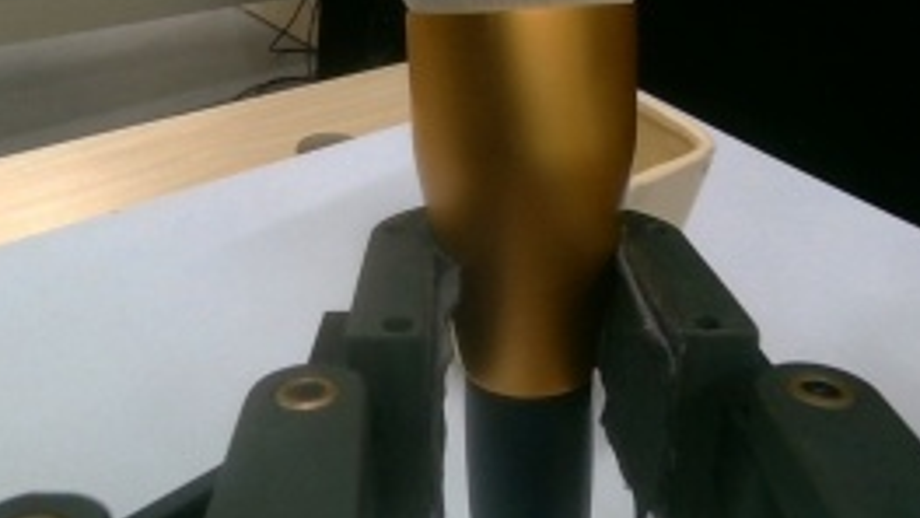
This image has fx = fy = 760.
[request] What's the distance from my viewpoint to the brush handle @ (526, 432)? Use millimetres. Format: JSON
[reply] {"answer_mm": 88}
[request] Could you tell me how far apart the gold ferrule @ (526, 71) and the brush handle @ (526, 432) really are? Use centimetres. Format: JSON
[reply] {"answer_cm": 4.2}
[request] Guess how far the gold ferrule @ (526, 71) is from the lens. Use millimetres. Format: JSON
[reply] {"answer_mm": 72}
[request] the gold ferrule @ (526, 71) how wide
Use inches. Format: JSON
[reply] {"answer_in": 0.8}
